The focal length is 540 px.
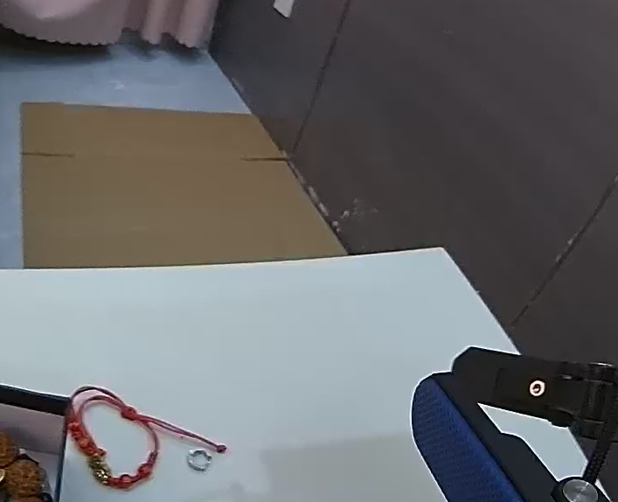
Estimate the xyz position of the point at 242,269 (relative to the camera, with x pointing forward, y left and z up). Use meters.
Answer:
(0.395, 0.049, -0.014)

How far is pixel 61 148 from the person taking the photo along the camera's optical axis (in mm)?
1125

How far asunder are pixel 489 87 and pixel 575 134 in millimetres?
189

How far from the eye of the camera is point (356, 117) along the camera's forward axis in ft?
3.792

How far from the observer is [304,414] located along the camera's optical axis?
323 millimetres

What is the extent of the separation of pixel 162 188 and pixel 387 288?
2.703 ft

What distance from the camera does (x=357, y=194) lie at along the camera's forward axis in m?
1.168

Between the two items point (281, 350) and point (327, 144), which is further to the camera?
point (327, 144)

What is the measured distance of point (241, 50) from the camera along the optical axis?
1574mm

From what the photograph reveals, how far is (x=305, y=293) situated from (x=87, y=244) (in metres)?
0.683

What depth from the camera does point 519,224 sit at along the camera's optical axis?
2.697 feet

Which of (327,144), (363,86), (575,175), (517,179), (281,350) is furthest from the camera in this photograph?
(327,144)

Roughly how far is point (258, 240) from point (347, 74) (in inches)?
16.57

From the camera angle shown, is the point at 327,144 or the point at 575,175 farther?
the point at 327,144

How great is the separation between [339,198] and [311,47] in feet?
1.277

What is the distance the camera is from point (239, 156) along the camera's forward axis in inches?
53.09

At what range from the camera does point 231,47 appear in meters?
1.636

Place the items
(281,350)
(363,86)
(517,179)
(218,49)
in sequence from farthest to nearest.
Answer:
(218,49)
(363,86)
(517,179)
(281,350)

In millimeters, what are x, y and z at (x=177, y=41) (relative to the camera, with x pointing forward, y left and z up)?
(1642, 413, 691)

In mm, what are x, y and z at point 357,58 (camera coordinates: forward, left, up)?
(1128, -120, 415)

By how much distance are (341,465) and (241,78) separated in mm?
1466

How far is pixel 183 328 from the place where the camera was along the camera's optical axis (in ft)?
1.100
